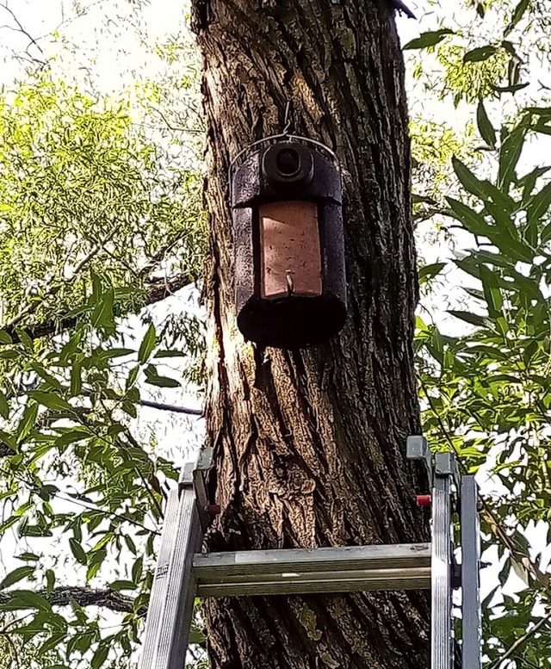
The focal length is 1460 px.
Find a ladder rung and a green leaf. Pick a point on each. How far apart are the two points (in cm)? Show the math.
Ladder rung: pixel (313, 571), depth ~ 176.1 cm
Green leaf: pixel (481, 187), depth ~ 192.5 cm
Difference across the image ~ 53.1 cm
Depth difference = 192.5 - 176.1 = 16.4 cm
Straight-line distance = sqrt(difference across the image**2 + depth difference**2) = sqrt(53.1**2 + 16.4**2) = 55.6 cm
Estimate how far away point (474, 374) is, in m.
2.43
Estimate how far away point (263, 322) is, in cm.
190.7
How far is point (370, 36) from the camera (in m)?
2.06
